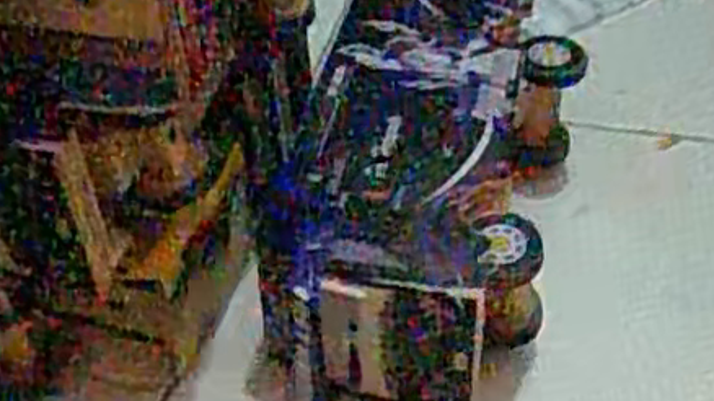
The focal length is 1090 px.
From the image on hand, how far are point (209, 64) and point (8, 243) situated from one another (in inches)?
5.78

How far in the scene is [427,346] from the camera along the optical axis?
0.59 meters

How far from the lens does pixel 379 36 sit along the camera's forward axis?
72.3 cm

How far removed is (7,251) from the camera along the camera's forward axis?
0.60 metres

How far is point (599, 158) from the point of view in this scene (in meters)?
0.79

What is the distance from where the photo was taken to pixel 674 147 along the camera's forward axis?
0.79 m

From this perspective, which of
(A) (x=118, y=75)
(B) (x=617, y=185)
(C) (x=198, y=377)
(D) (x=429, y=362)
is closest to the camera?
(A) (x=118, y=75)

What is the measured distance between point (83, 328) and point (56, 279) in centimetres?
3.7

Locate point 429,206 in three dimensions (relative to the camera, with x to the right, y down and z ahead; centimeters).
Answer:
(4.1, 0.3, 61.4)

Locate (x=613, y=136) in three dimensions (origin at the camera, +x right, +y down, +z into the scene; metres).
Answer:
(0.188, -0.047, 0.794)

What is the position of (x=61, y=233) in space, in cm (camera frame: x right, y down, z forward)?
(-16.1, 1.8, 59.8)

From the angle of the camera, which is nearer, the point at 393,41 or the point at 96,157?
the point at 96,157

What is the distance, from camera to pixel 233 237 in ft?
2.04

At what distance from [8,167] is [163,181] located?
79 millimetres

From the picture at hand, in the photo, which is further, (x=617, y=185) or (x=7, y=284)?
(x=617, y=185)

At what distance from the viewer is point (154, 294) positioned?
0.63m

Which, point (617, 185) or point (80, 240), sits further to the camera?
point (617, 185)

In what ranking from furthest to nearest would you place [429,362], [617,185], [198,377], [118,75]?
[617,185] > [198,377] > [429,362] > [118,75]

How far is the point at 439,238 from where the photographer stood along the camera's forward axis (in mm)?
595

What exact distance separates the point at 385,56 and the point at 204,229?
17.8 cm

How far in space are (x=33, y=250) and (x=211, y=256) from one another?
0.10 metres

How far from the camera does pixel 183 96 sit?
1.790 feet

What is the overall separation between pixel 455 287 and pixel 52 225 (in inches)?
8.67
